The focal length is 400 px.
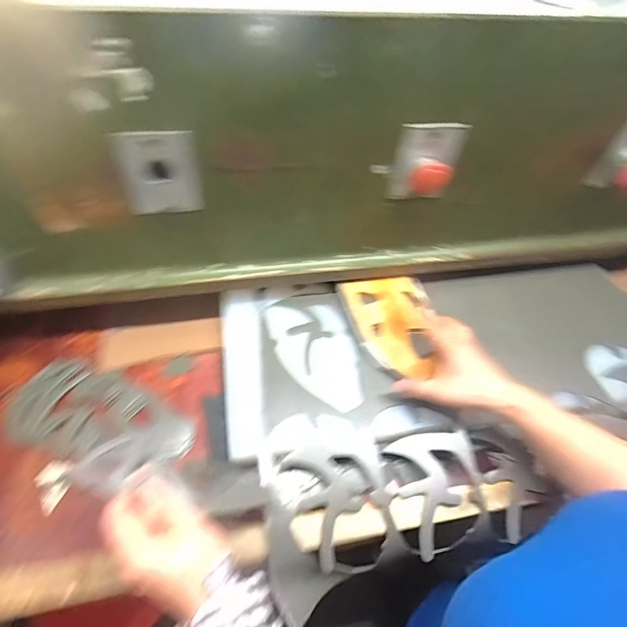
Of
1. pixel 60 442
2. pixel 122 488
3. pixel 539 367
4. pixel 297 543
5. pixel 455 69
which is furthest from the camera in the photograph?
pixel 539 367

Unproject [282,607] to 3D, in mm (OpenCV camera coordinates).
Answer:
(-32, 304, 410)

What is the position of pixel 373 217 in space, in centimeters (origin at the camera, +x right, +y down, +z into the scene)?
(7.6, -12.1, 49.7)

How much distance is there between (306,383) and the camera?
490mm

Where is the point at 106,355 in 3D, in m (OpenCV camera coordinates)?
(-0.278, 0.057, 0.532)

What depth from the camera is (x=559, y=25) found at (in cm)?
33.2

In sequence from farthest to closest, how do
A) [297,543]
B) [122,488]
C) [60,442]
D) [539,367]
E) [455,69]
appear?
[539,367], [60,442], [297,543], [455,69], [122,488]

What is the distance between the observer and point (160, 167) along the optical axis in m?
0.384

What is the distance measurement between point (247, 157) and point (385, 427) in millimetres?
340

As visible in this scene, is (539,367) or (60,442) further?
(539,367)

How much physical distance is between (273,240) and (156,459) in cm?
29.4

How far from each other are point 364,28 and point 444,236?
29.1cm

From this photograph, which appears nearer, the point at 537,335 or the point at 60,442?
the point at 60,442

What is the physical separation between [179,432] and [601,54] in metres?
0.582

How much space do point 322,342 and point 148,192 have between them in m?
0.274

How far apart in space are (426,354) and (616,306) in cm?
36.9

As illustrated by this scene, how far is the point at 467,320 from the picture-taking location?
553 mm

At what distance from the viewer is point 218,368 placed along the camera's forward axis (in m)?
0.529

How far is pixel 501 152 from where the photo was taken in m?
0.467

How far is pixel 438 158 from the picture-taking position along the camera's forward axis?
43.4cm

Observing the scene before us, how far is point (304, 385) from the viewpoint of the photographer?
48.7 centimetres

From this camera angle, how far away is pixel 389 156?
16.50 inches

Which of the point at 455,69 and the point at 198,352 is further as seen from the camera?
the point at 198,352
